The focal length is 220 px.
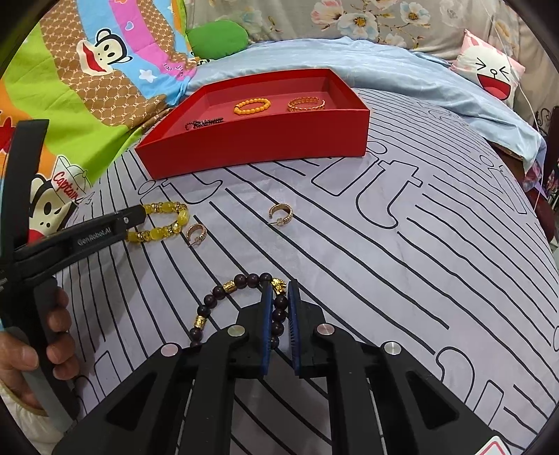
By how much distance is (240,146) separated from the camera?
18.8cm

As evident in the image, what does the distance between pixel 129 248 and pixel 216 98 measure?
326mm

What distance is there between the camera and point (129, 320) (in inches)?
4.90

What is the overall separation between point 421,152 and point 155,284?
11.31 inches

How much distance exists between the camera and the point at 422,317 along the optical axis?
0.101 m

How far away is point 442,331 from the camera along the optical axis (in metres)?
0.093

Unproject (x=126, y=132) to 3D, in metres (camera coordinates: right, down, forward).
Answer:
(-0.335, -0.225, 0.344)

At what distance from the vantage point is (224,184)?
194 millimetres

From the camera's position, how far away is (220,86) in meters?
0.323

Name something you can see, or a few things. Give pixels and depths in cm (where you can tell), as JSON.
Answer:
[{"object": "dark bead bracelet", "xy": [241, 301]}, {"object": "red box", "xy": [259, 147], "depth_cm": 18.8}]

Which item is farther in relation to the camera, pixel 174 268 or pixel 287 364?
pixel 174 268

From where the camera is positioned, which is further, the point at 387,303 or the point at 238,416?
the point at 387,303

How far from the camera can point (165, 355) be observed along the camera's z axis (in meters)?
0.056

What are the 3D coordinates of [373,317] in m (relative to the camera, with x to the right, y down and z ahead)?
(0.053, 0.047, 0.109)

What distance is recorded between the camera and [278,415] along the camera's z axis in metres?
0.084

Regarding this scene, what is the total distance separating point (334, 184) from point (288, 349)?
13.1 cm

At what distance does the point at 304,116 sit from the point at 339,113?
0.030 metres

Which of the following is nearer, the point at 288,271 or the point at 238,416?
the point at 238,416
